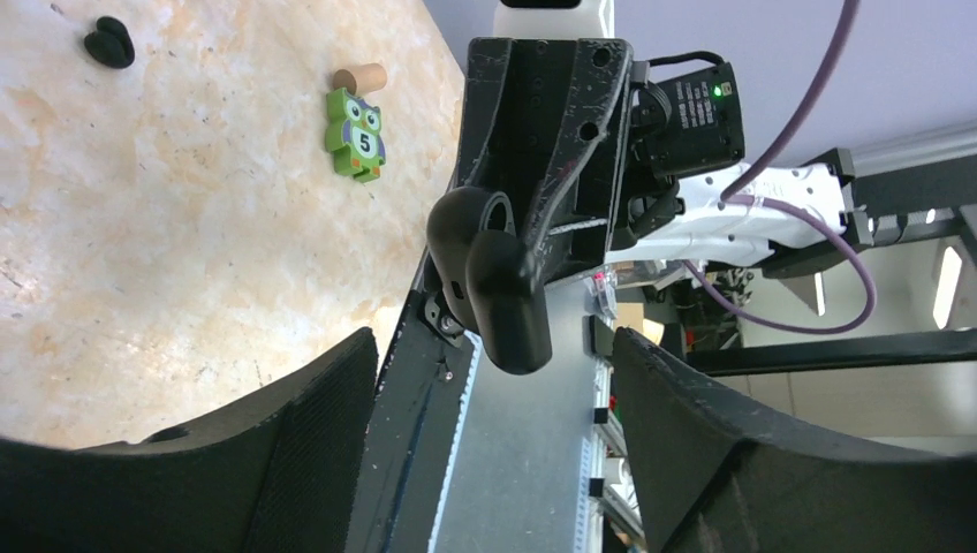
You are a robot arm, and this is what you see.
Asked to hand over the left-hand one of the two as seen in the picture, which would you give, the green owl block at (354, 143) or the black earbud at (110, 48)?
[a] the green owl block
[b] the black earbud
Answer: b
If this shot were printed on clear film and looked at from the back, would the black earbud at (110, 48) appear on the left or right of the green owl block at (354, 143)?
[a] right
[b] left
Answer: a
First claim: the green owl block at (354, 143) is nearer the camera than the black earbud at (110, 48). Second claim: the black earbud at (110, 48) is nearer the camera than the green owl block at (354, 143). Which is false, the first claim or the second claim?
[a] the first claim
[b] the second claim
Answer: a
